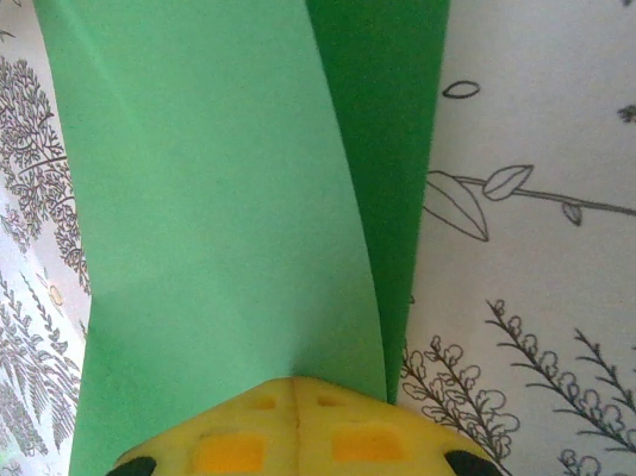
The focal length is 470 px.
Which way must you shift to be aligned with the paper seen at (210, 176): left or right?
I'm going with left.
